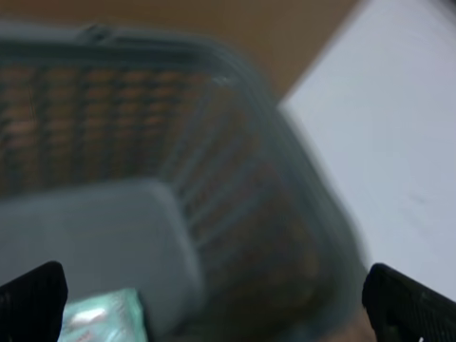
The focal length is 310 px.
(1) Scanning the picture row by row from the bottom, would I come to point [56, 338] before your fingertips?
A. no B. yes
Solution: B.
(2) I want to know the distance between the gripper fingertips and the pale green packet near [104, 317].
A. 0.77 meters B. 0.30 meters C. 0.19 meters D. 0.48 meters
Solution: B.
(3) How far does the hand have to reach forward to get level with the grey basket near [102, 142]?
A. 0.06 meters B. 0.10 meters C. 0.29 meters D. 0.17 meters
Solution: C.
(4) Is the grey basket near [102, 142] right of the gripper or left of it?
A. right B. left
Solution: B.
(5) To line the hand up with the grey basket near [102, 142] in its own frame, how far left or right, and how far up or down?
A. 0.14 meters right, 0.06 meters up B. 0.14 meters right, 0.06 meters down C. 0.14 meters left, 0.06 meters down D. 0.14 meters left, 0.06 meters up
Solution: C.
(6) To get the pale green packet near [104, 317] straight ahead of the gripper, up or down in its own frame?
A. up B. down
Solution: B.
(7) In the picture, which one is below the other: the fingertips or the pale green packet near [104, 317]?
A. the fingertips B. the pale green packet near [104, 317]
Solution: B.
